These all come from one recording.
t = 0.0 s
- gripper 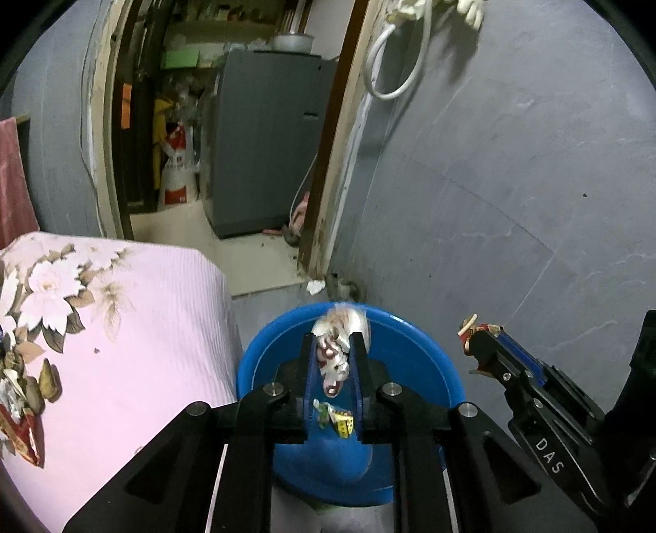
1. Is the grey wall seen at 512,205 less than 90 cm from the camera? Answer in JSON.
{"value": true}
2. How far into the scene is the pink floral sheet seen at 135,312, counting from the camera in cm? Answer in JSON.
{"value_cm": 17.1}
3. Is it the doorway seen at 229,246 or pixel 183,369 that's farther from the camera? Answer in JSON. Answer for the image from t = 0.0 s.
{"value": "doorway seen at 229,246"}
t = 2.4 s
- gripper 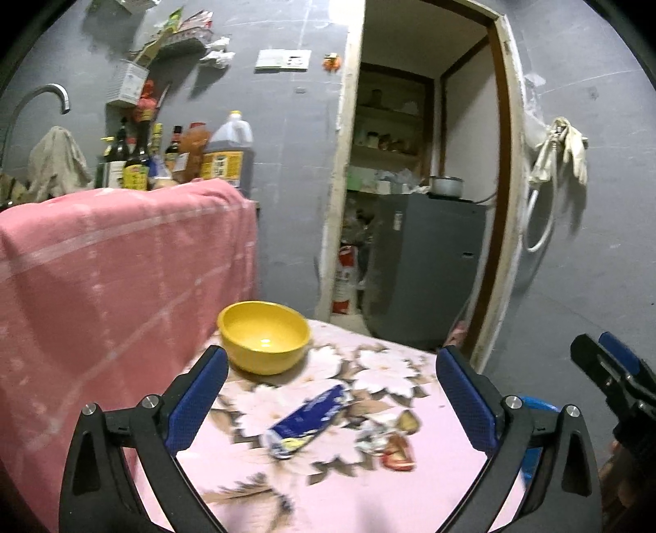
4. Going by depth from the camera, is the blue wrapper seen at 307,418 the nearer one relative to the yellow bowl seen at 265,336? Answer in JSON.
{"value": true}
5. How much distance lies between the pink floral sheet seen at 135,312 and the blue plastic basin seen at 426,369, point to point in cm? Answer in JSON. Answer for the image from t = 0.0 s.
{"value_cm": 35.0}
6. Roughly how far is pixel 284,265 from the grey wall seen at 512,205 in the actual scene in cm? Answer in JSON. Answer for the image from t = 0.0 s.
{"value_cm": 85.9}
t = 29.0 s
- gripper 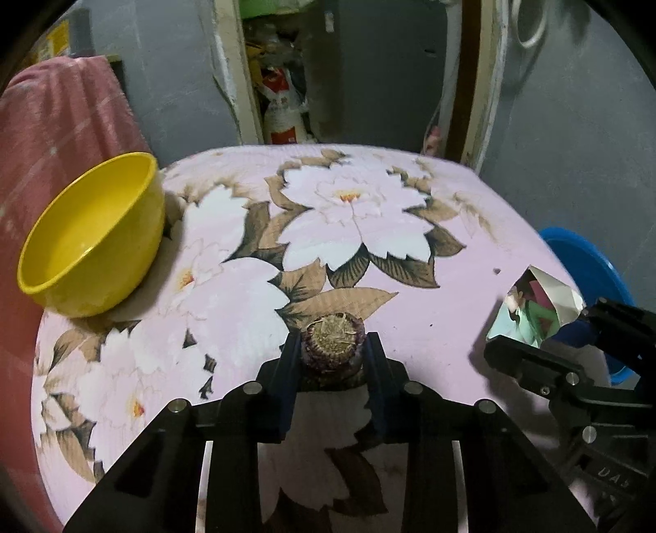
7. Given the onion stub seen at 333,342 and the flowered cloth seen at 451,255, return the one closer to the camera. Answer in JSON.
{"value": "onion stub"}
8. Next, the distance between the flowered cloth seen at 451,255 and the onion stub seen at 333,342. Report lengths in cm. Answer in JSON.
{"value_cm": 9.5}
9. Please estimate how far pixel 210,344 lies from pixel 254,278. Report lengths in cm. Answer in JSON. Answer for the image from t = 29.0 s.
{"value_cm": 4.6}
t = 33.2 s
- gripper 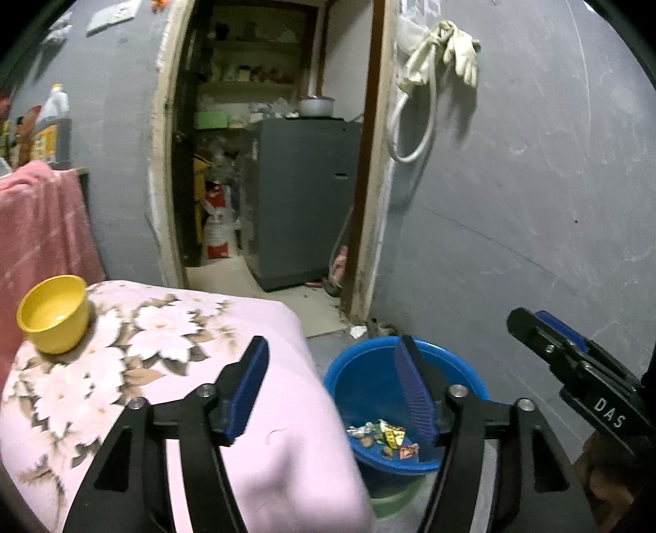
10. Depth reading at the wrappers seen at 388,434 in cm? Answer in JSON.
{"value_cm": 47.4}
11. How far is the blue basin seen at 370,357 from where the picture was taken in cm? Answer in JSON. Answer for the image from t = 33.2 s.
{"value_cm": 43.1}
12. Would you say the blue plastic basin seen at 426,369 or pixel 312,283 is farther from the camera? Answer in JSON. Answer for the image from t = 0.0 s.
{"value": "pixel 312,283"}
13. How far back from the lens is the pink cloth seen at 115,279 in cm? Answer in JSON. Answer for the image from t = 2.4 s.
{"value_cm": 16.0}
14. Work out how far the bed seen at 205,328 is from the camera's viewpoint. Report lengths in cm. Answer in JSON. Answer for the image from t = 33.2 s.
{"value_cm": 28.9}
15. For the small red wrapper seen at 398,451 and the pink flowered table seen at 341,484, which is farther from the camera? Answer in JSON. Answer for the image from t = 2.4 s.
{"value": "small red wrapper"}
